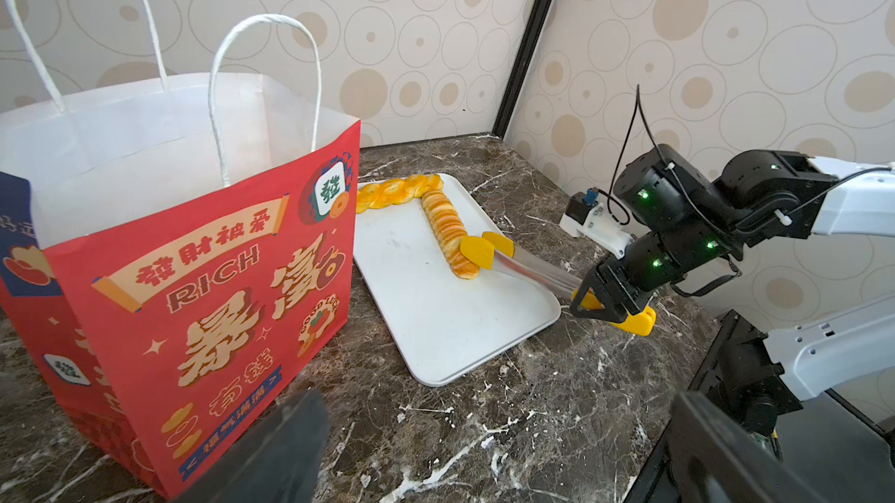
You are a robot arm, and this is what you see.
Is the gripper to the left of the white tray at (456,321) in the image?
No.
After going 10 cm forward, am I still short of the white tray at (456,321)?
Yes.
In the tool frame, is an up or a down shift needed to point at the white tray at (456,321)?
Down.
